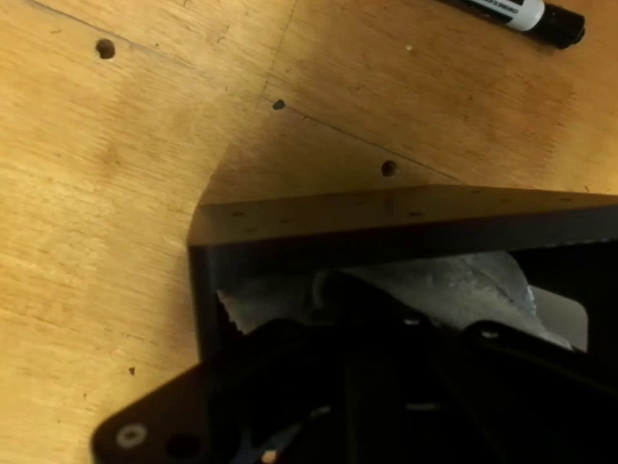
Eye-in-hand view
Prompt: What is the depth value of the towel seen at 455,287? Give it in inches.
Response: I'd say 6.3 inches.

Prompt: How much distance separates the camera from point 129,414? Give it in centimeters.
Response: Somewhere near 8.8 centimeters.

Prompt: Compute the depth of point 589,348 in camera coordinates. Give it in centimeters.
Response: About 16.8 centimeters from the camera.

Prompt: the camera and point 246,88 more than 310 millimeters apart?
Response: no

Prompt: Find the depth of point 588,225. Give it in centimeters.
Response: It's about 13.6 centimeters away.

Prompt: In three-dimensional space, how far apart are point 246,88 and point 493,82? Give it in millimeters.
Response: Roughly 137 millimeters.

